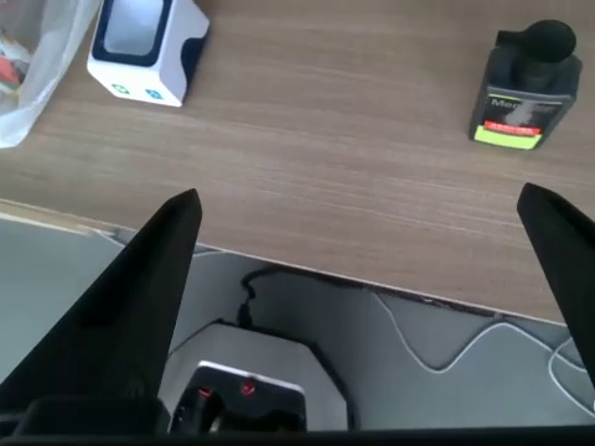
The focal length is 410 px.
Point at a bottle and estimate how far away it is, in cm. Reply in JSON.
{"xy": [531, 78], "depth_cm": 26.4}
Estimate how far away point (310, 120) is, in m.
0.42
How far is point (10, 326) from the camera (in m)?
1.29
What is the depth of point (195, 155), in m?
0.43
